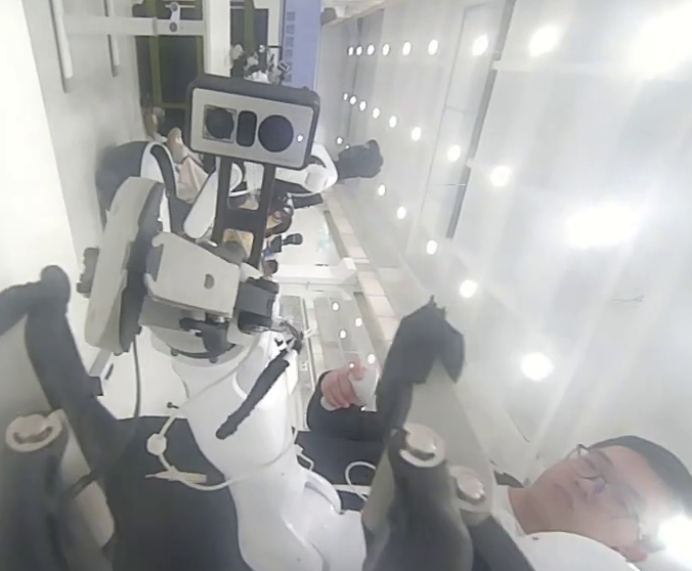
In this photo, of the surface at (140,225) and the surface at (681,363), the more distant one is the surface at (681,363).
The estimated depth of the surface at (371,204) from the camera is 6.92m.
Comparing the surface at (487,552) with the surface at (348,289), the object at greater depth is the surface at (348,289).
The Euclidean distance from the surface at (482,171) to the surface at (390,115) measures 1.55m.
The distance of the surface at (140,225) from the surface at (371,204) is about 6.89m.
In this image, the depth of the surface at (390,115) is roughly 6.57m.
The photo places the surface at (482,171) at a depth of 5.83m.
